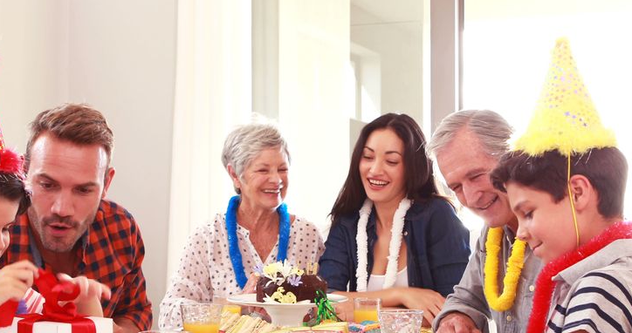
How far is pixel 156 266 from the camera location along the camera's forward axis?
4.57 meters

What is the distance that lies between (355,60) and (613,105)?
1378 mm

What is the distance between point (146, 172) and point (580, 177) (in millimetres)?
3345

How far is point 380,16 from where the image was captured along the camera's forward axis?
4.68 metres

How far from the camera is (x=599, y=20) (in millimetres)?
4510

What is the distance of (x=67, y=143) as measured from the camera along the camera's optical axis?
2304 millimetres

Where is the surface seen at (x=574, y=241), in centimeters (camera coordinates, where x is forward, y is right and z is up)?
(163, 50, -14)

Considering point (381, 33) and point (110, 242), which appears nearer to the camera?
point (110, 242)

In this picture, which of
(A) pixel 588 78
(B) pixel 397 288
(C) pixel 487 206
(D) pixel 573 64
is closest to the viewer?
(D) pixel 573 64

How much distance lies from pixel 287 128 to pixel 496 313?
2.63 m

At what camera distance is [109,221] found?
102 inches

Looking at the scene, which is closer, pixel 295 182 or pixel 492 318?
pixel 492 318

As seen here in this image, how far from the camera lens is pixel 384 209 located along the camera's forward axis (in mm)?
3254

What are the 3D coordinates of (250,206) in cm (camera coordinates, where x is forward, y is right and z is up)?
(322, -25, -15)

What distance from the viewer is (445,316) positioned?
2.31 metres

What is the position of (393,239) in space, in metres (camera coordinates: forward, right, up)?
(3.10, 0.28, -0.27)

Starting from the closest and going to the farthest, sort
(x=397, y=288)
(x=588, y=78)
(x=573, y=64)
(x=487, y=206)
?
(x=573, y=64)
(x=487, y=206)
(x=397, y=288)
(x=588, y=78)

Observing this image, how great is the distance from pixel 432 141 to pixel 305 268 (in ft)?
3.11

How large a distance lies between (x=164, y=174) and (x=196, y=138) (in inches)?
12.6

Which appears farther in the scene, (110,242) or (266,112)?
(266,112)

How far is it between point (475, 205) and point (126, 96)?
2.85 meters

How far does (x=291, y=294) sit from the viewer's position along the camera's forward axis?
6.74ft

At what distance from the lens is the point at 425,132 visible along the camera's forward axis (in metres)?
4.42
